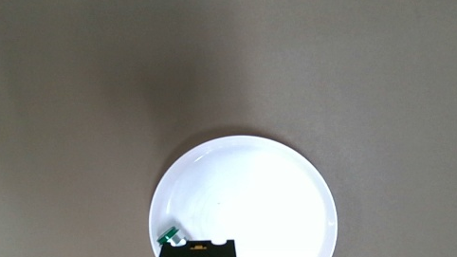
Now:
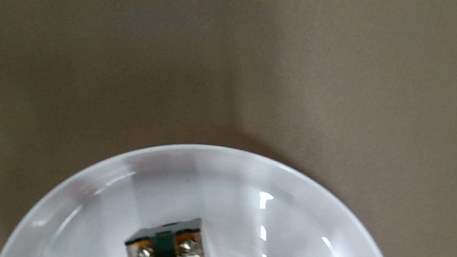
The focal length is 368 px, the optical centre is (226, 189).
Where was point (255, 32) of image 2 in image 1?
[254, 81]
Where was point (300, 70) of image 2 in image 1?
[277, 95]
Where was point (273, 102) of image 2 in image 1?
[267, 112]
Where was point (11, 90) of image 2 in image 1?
[150, 121]
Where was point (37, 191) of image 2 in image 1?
[164, 165]
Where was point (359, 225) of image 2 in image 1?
[312, 163]
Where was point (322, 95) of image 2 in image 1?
[289, 105]
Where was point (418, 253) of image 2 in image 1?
[349, 176]
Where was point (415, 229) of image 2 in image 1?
[345, 164]
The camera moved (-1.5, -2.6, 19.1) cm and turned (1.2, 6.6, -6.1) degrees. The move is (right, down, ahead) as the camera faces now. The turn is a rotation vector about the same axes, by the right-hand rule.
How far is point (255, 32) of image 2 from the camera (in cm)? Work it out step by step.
Same point in image 1: (254, 81)
Lens distortion: small
Corrected for the turn = (254, 81) rotated by (-1.2, -6.6, 6.1) degrees = (222, 91)
Parallax in y = 91 − 32 = 59 px
Pixels from centre = 91 − 189 = -98 px
Depth = (focal length × move down − pixels from centre × move ahead) ÷ parallax = (368 × (-2.6) − (-98) × 19.1) ÷ 59 = (-956.8 − (-1871.8)) ÷ 59 = 915 ÷ 59 = 15.5 cm
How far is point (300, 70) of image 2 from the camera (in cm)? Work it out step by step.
Same point in image 1: (277, 95)
Lens distortion: small
Corrected for the turn = (277, 95) rotated by (-1.2, -6.6, 6.1) degrees = (243, 108)
Parallax in x = 243 − 300 = -57 px
Pixels from centre = 243 − 226 = 17 px
Depth = (focal length × move right − pixels from centre × move ahead) ÷ parallax = (368 × (-1.5) − 17 × 19.1) ÷ (-57) = (-552 − 324.7) ÷ (-57) = -876.7 ÷ (-57) = 15.4 cm
